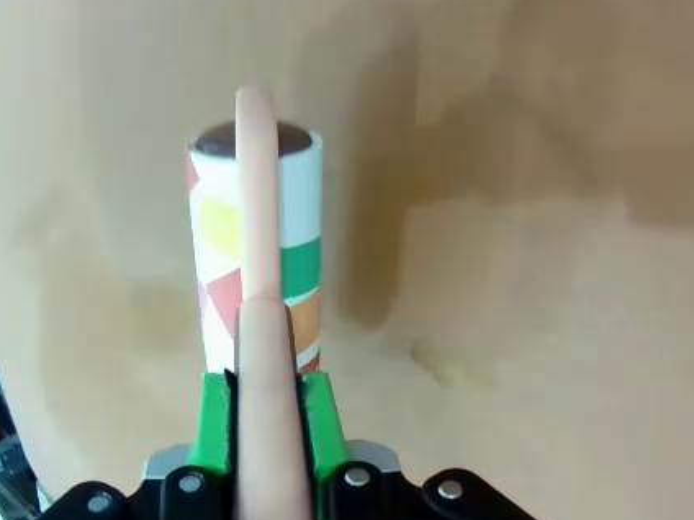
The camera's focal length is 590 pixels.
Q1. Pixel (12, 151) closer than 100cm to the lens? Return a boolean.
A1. True

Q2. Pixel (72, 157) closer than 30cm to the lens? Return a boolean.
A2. False

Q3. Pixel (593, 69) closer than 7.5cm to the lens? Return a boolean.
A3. False

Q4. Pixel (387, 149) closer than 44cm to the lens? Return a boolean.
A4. True

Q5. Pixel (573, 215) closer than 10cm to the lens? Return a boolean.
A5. False

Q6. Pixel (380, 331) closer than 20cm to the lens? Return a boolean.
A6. False

